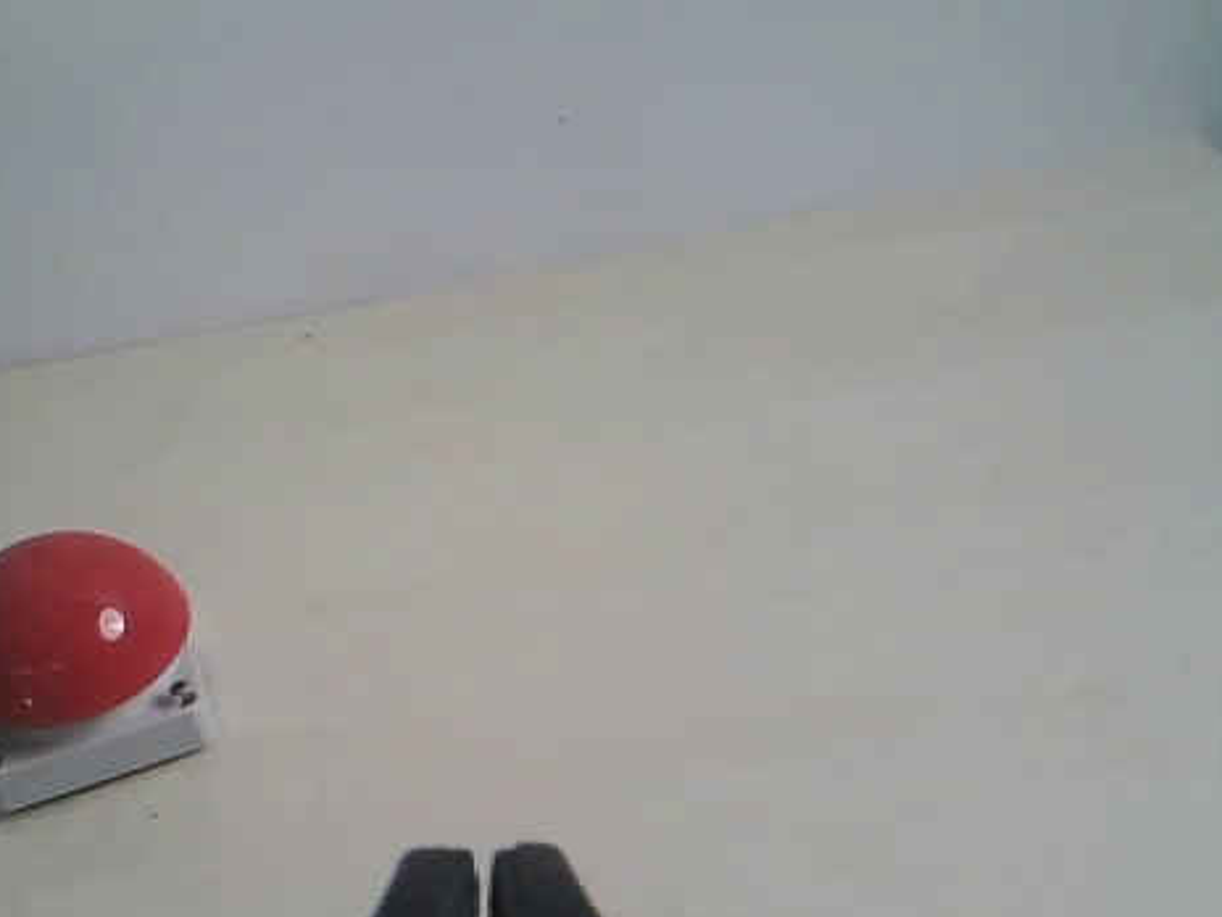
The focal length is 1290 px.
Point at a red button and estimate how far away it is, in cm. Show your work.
Pixel: (67, 620)
Opposite edges: (65, 533), (65, 723)
Size in pixels = 723 - 533 = 190 px
Actual size ≈ 6.9 cm
Depth = focal length × actual size / size in pixels = 1290 × 6.9 / 190 = 46.8 cm
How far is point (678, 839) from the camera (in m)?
0.421
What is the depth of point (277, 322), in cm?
70.3
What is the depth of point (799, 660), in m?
0.470
